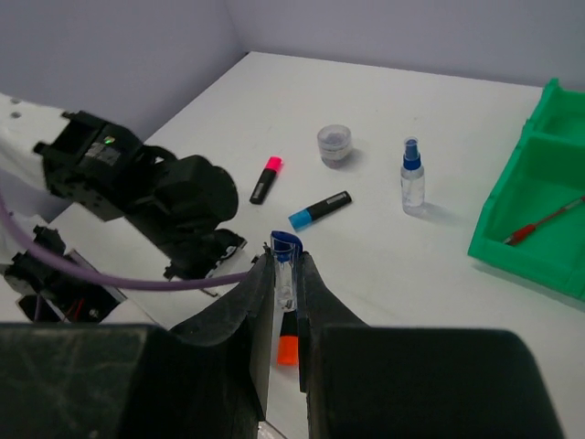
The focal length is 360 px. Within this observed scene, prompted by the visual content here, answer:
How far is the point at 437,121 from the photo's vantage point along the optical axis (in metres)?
0.648

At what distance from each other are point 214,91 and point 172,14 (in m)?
0.201

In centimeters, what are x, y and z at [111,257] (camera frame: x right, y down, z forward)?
(-34.6, 7.4, 65.1)

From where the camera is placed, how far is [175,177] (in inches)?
12.81

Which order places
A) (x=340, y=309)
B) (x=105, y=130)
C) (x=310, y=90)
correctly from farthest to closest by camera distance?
(x=310, y=90) → (x=105, y=130) → (x=340, y=309)

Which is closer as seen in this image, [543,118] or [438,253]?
[438,253]

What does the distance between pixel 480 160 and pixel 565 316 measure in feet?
0.865

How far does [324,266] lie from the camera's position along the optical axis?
0.521 meters

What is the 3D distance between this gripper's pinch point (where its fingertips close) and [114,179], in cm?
23.7

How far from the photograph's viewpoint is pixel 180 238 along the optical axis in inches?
14.50

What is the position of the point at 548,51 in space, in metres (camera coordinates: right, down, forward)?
(0.419, -0.279, 0.598)

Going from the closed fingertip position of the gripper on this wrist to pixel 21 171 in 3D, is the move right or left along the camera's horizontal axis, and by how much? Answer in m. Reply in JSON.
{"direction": "left", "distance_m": 0.242}

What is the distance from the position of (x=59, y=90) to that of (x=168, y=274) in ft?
1.833

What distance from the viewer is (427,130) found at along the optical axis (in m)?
0.639

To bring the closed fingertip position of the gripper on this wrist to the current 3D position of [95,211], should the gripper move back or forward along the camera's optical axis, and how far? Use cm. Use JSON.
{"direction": "forward", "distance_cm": 19.4}

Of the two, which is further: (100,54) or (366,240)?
(100,54)

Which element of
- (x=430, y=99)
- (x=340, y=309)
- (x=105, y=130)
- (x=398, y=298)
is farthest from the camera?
(x=430, y=99)

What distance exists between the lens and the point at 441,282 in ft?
1.511

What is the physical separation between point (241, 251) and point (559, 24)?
60.7 cm

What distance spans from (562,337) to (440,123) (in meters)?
0.393

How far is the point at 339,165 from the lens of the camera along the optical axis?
64.0 centimetres

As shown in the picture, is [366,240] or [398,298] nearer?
[398,298]

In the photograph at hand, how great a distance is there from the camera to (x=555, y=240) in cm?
45.0

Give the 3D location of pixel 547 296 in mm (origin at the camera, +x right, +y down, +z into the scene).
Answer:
(289, 94, 416)

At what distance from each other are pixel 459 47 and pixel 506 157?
0.266 meters

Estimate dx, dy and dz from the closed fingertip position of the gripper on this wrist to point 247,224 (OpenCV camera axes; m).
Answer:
(-0.085, -0.006, 0.462)

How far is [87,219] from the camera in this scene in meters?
0.741
